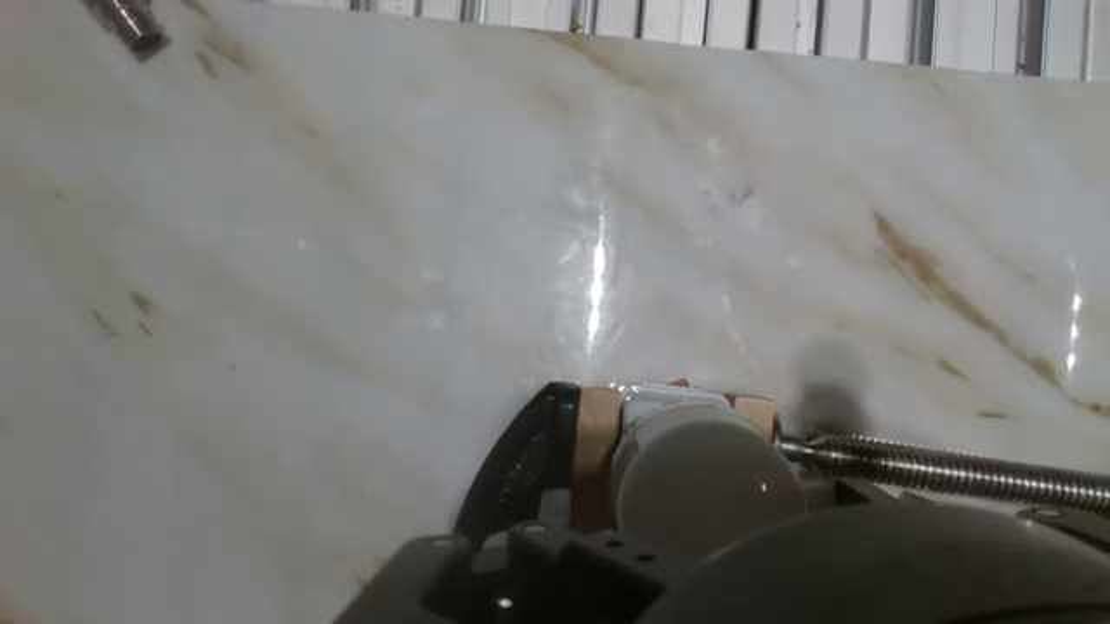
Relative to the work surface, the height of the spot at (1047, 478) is 0.6 inches.
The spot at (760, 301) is 0.0 inches above the work surface.
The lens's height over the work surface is 12.2 inches.
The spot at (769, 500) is 3.9 inches above the work surface.
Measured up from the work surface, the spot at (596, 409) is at 1.1 inches.
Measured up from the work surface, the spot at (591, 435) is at 1.1 inches.
